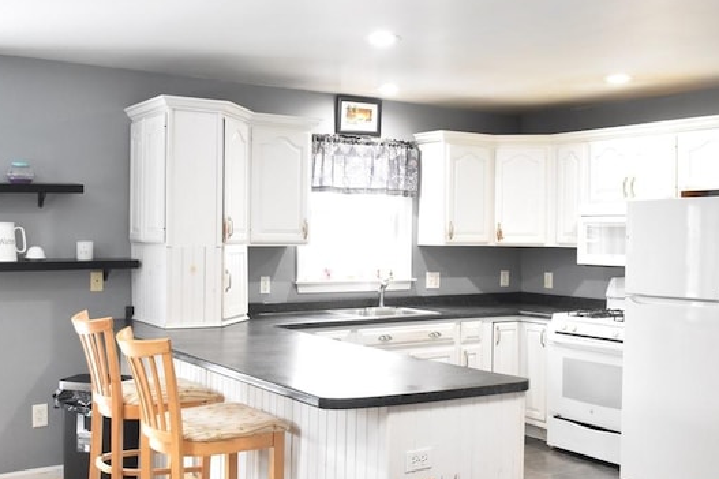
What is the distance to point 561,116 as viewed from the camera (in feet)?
20.5

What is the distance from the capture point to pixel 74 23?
3.75 m

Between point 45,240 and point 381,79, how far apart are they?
221cm

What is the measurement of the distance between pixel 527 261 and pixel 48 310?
12.1 feet

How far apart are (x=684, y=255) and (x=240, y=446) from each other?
2.62 meters

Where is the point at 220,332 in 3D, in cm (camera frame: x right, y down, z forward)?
(-74, 49, 426)

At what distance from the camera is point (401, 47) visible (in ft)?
13.4

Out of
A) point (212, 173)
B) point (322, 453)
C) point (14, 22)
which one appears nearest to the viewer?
point (322, 453)

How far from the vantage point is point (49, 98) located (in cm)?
456

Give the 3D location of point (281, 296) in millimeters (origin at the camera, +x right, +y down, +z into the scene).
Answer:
(-524, 387, 5383)

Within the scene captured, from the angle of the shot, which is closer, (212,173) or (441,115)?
(212,173)

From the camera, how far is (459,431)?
2.66m

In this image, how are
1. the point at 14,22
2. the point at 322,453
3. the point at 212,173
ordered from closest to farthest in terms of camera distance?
the point at 322,453
the point at 14,22
the point at 212,173

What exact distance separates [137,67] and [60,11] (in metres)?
1.20

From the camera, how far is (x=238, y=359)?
330 centimetres

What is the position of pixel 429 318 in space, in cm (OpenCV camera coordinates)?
(46, 53, 528)

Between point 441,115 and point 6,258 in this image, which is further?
point 441,115

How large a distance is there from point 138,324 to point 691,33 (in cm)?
331

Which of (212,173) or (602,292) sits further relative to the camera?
(602,292)

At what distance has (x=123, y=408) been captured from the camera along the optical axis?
329cm

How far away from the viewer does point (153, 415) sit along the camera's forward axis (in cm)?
293

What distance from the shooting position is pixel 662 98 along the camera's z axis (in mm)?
5475

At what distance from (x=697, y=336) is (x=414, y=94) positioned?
252 centimetres
